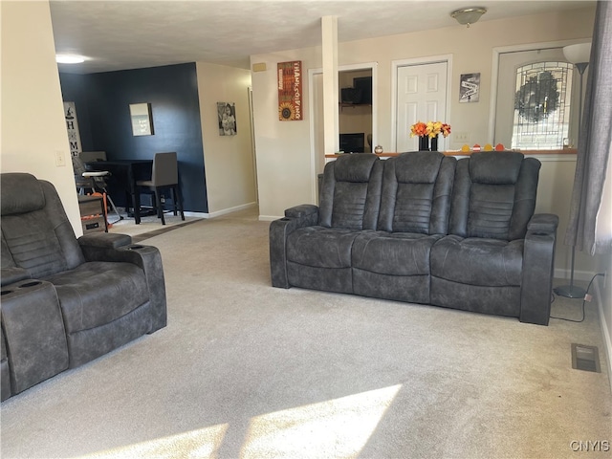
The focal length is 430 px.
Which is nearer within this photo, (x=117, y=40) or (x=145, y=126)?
(x=117, y=40)

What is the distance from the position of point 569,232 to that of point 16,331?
10.3 feet

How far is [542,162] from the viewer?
11.7 feet

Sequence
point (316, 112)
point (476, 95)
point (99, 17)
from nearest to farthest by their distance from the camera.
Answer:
1. point (99, 17)
2. point (476, 95)
3. point (316, 112)

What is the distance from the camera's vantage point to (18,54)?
3074 millimetres

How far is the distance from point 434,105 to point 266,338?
3.82 m

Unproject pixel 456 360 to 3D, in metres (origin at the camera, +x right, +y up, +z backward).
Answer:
(0.83, -0.72, -2.39)

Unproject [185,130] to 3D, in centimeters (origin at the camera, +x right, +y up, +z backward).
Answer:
(-195, 160, -699)

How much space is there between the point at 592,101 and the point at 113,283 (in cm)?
298

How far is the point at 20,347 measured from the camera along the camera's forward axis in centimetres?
210

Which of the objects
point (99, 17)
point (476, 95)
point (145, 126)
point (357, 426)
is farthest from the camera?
point (145, 126)

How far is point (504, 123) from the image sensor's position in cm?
495

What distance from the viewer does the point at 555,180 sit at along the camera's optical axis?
3551mm

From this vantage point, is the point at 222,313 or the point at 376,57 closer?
the point at 222,313

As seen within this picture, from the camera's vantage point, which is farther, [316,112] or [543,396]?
[316,112]

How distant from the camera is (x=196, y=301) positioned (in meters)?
3.41

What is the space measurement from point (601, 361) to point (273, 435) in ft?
5.90

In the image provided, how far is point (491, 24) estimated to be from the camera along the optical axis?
4797mm

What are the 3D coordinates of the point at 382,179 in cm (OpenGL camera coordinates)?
(67, 44, -376)

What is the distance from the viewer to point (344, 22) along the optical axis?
15.0 feet

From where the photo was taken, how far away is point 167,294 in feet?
11.8

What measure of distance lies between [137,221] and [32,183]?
4004 millimetres

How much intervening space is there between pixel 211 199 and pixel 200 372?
5.08 meters
